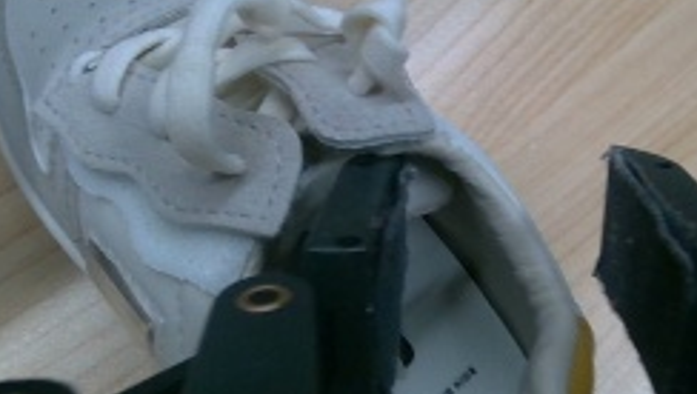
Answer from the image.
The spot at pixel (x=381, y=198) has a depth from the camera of 0.084 meters.
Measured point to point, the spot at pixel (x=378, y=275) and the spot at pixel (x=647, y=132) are 0.134 meters apart.
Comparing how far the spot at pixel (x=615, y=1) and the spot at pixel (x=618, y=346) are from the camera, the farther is the spot at pixel (x=615, y=1).
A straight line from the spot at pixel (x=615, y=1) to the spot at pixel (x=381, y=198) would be 0.147 meters long.
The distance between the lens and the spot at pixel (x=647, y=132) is 0.173 meters.
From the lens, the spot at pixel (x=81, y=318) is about 0.151 meters away.
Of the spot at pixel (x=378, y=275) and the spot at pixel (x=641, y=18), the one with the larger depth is the spot at pixel (x=641, y=18).
